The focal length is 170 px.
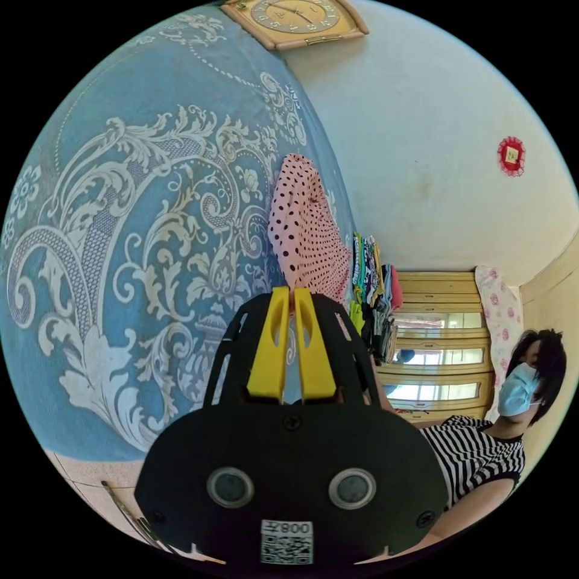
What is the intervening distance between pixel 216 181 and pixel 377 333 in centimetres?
134.7

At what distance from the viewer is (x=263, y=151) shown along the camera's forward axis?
0.732 feet

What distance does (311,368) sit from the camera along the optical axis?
0.229ft

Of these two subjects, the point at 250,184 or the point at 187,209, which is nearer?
the point at 187,209

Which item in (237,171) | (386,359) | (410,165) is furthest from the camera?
(386,359)

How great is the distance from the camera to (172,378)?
115 mm

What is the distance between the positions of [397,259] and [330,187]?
131.2 centimetres

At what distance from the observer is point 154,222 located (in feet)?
0.333

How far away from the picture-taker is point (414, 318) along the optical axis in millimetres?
1498

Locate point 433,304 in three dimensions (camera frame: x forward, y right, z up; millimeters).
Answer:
(1408, 1484, -100)

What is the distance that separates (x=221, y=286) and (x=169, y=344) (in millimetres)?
81

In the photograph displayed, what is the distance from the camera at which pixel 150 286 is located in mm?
103

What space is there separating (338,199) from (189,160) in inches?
28.09

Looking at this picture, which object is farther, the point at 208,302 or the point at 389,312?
the point at 389,312

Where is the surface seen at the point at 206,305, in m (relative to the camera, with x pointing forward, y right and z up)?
(0.156, -0.086, -0.011)

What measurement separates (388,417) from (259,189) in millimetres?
288

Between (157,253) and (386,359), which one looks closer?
(157,253)

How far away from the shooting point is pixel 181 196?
12.0 centimetres

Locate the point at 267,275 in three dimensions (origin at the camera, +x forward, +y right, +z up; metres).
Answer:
(0.250, -0.037, 0.028)

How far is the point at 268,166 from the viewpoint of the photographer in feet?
0.787

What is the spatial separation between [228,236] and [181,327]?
0.371ft

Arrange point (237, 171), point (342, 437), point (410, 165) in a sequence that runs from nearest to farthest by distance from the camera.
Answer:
1. point (342, 437)
2. point (237, 171)
3. point (410, 165)

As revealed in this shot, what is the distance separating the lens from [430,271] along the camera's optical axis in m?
1.536
